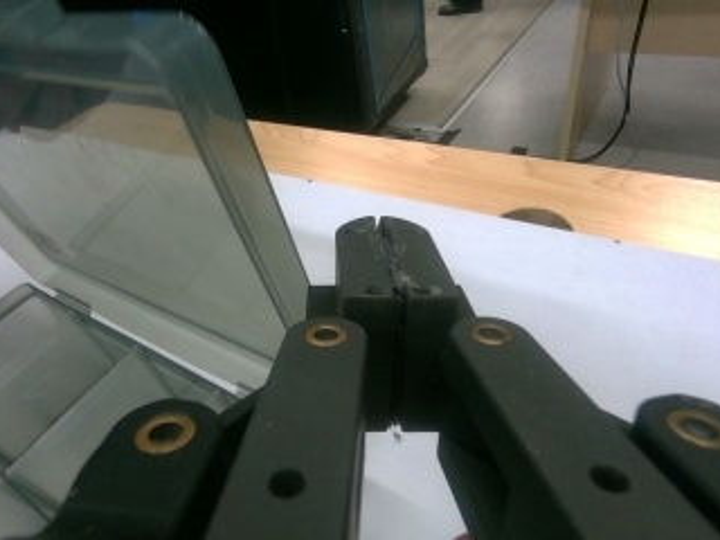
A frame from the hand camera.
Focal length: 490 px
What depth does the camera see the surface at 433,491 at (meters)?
About 0.185 m
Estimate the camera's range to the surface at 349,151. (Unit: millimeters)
About 419 mm
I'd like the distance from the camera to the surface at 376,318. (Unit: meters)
About 0.084 m
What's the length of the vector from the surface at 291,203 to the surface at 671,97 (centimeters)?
About 186.6 cm
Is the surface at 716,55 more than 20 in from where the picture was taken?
Yes
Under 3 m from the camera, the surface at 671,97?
Yes
